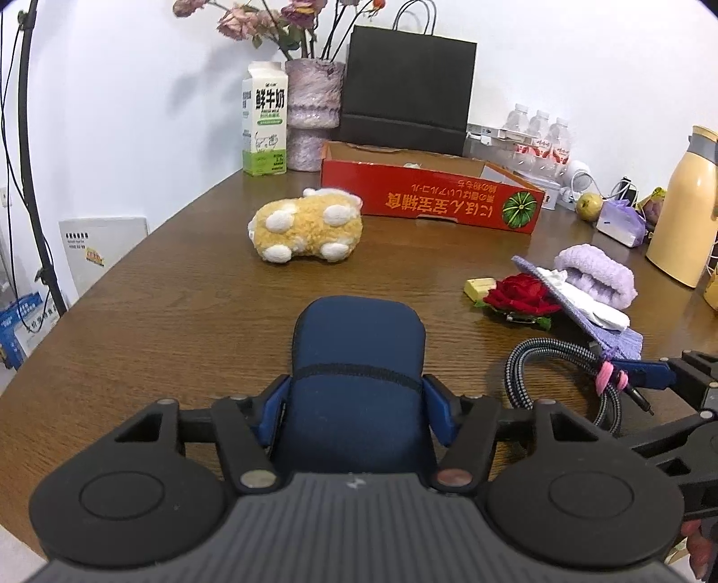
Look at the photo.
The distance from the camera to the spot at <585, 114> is 0.634 m.
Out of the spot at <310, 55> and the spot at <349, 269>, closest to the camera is the spot at <349, 269>.
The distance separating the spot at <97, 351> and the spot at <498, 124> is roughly 0.863 m.
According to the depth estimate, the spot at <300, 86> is 0.549 m from the camera.
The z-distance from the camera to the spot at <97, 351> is 0.181 m.
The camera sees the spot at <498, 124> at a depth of 0.684 m.
